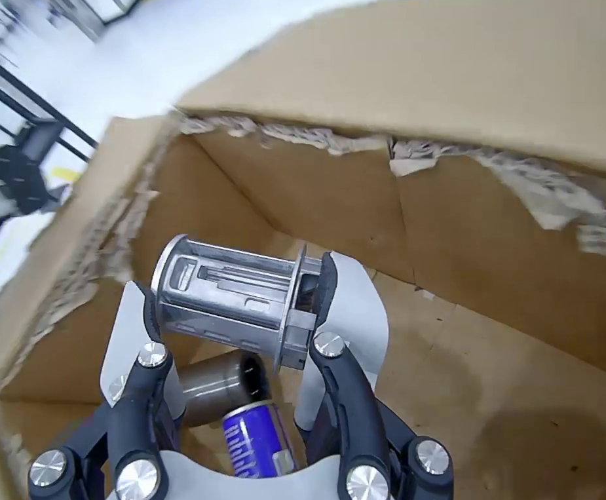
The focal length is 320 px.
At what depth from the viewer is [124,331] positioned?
0.092m

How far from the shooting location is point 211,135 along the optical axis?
0.655ft

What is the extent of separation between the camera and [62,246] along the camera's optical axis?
197 millimetres

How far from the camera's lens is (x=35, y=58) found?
3376 mm

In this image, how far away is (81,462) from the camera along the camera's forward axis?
6.1cm

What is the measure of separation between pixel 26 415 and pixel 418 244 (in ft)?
0.878

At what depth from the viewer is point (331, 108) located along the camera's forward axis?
0.148m

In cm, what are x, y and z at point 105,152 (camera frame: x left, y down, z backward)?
(15.7, -7.6, -23.2)

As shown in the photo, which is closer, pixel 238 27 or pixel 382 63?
pixel 382 63

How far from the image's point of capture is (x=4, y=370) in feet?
0.553

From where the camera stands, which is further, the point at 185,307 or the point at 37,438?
the point at 37,438

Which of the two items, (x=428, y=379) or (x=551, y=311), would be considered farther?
(x=428, y=379)

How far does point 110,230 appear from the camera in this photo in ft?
0.616

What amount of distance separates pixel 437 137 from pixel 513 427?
182 mm

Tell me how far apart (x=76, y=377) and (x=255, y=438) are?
13.8cm

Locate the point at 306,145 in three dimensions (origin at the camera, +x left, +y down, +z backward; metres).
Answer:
(0.001, -0.052, -0.164)

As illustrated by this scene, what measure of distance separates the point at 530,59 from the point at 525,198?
0.052m
